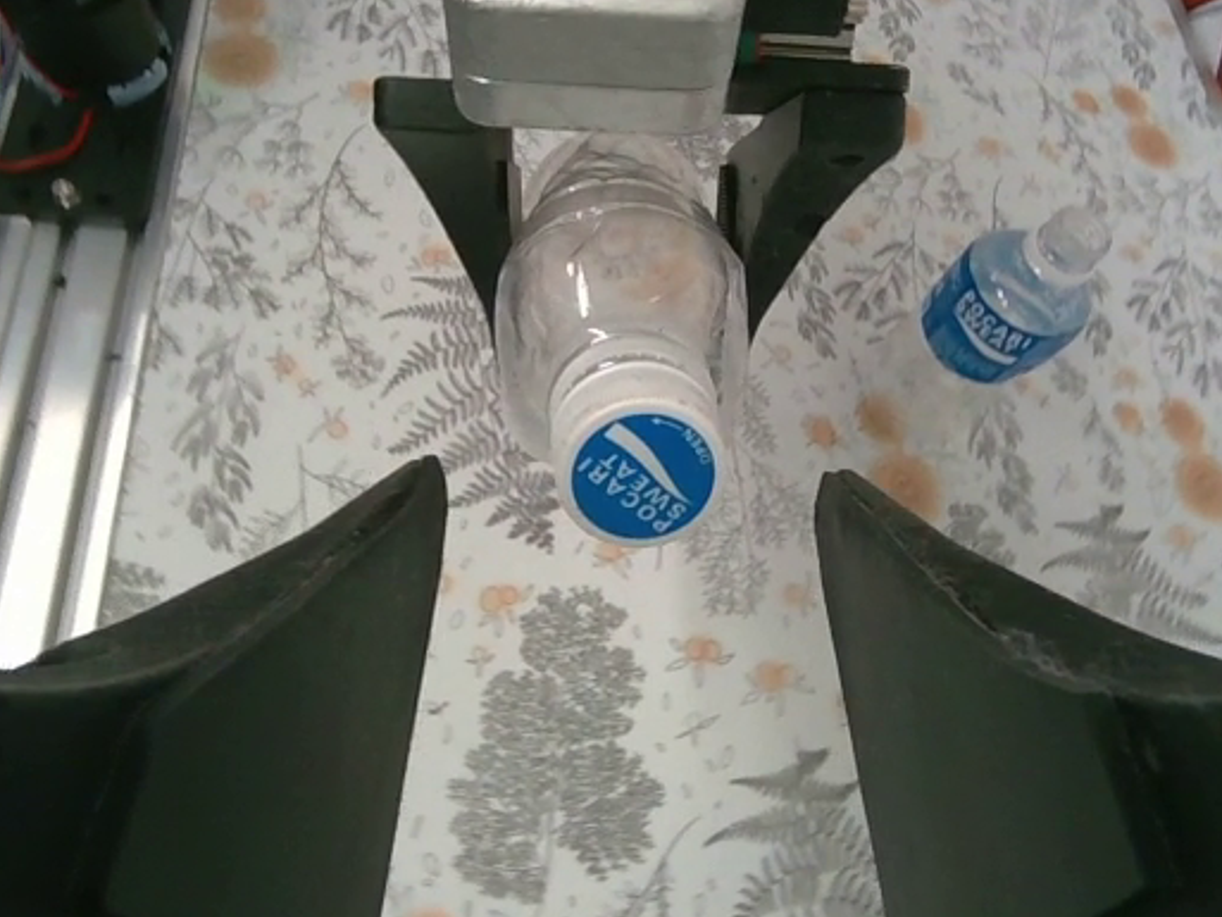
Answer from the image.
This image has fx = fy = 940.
Question: If this photo were converted to a disparity image with closer points shown lighter, which would be darker, the blue-label bottle near 999,303 or the cap near 644,451?
Answer: the blue-label bottle

Question: Ignoring the half of the frame that the blue-label bottle near 999,303 is missing from, which half remains to look at, right or left?
Answer: right

Question: Dragging a cursor across the photo from the left edge to the right edge, which would it pass first, the cap near 644,451 or the blue-label bottle near 999,303?
Answer: the cap

Question: In a camera frame with z pointing forward, is the z-offset from the blue-label bottle near 999,303 to the cap near 644,451 negative or positive?
Answer: negative

